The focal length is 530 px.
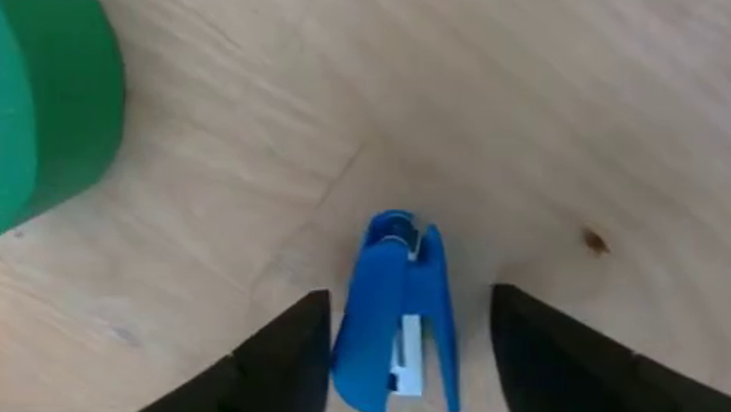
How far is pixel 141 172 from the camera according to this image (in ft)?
0.374

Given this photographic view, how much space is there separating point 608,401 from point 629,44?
5.5 cm

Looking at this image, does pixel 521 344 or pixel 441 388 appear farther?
pixel 441 388

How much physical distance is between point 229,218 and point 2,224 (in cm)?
4.3

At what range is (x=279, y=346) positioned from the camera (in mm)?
76

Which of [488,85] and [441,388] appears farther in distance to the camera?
[441,388]

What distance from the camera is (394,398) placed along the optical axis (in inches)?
4.87

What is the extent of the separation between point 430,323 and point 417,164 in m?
0.033

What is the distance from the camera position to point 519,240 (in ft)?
0.332

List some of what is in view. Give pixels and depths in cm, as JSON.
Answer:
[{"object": "small blue plastic stapler", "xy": [396, 318], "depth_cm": 9.5}]

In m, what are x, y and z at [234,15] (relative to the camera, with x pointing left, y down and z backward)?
(0.024, -0.035, -0.096)

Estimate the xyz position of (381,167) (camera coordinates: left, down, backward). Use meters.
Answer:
(-0.003, -0.007, -0.102)

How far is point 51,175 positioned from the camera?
95 mm

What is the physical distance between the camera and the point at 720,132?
0.086 meters

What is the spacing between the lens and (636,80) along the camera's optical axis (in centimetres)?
8.6

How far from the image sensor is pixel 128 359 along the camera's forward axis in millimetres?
138

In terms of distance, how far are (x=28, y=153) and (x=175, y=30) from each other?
0.113 feet

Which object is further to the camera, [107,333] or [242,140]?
[107,333]
